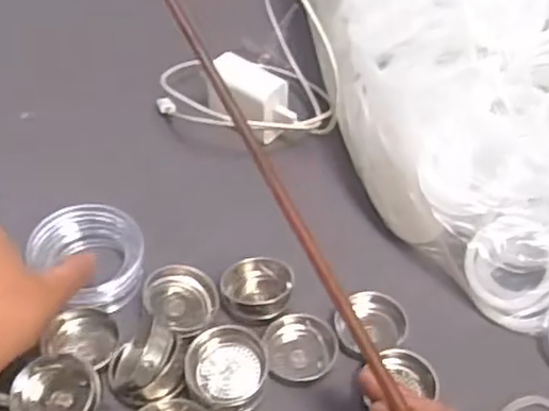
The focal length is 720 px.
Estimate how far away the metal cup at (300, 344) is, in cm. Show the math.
Edge pixels: (263, 348), (338, 348)
Real span: about 4.5 cm
Apparent span = 338 - 263 = 75 px
Distance from the camera = focal length * real span / apparent span = 720 * 4.5 / 75 = 43.2 cm
